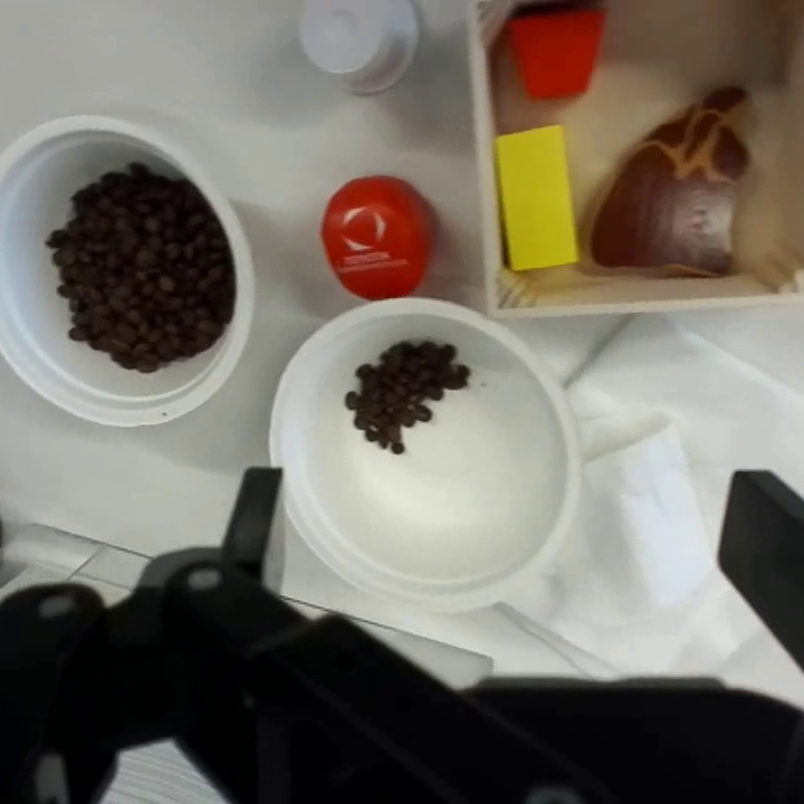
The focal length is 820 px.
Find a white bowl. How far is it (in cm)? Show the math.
Pixel: (70, 149)
Edges: (10, 146), (210, 397)
Span in pixels = √((210 − 10)² + (397 − 146)²) = 321 px
True span ≈ 15.3 cm
Depth = focal length × true span / span in pixels = 820 × 15.3 / 321 = 39.1 cm
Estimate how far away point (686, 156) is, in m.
0.364
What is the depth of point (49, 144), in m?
0.394
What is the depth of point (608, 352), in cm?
40.1
